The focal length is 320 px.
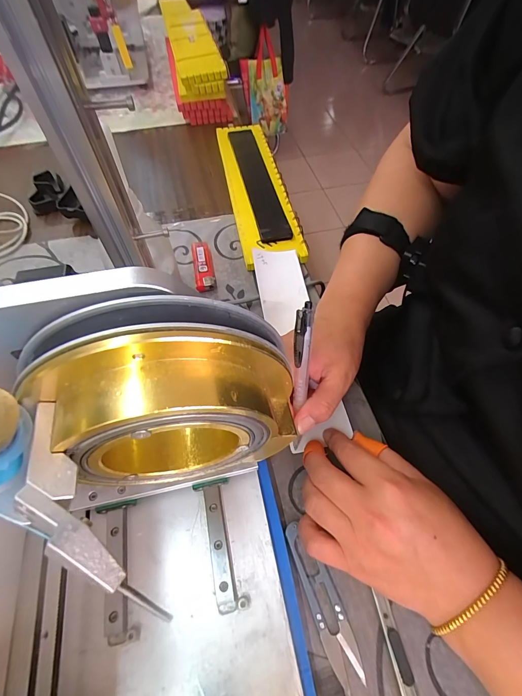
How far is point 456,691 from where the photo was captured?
8.17 inches

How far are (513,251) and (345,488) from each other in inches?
7.08

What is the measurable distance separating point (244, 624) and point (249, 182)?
514 millimetres

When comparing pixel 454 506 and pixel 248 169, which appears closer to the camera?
pixel 454 506

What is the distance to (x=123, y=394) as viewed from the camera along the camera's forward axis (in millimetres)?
112

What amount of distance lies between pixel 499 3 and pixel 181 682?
0.509 metres

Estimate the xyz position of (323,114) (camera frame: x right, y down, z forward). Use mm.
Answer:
(413, -1528, 2164)

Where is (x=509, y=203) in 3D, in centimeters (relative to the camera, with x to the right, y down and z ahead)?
(14.4, -8.3, 18.7)

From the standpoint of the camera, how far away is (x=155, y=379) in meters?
0.114

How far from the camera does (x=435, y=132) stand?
0.289 meters

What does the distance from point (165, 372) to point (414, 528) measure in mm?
193

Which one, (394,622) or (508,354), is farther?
(394,622)

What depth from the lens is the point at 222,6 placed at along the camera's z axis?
1284mm

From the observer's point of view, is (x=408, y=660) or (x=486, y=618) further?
(x=408, y=660)

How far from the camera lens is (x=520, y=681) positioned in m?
0.177

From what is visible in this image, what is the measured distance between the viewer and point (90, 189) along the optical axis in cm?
19.6

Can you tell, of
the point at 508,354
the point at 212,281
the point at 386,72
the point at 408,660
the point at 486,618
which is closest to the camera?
the point at 508,354

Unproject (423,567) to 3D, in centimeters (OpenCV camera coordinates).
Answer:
(10.5, 14.2, 20.4)

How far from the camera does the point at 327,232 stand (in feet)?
4.827

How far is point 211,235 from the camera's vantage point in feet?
1.489

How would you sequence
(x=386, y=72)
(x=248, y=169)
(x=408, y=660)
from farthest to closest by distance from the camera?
(x=386, y=72), (x=248, y=169), (x=408, y=660)

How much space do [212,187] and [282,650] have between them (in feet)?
1.837
